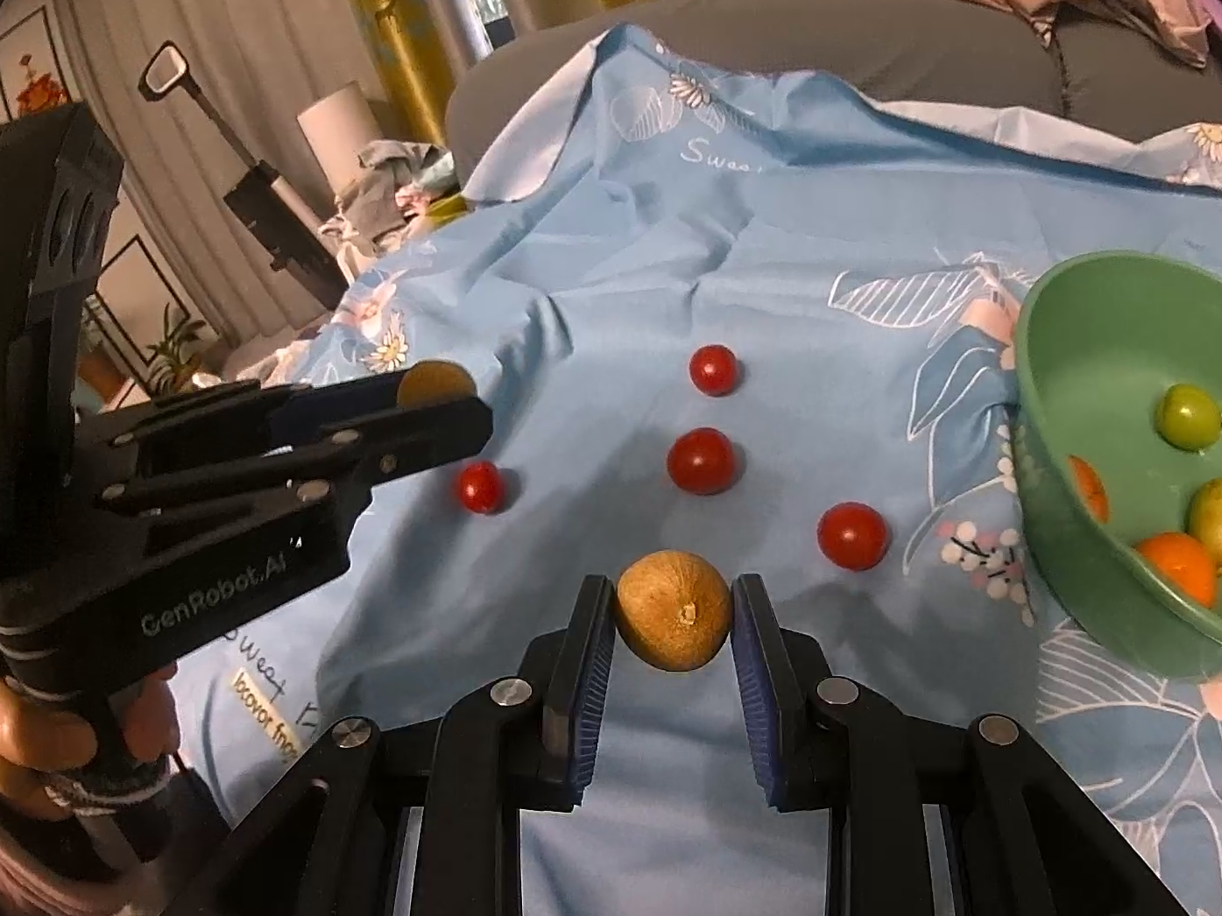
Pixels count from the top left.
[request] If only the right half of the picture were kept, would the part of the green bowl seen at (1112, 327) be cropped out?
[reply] no
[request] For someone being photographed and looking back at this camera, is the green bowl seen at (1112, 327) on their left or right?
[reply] left
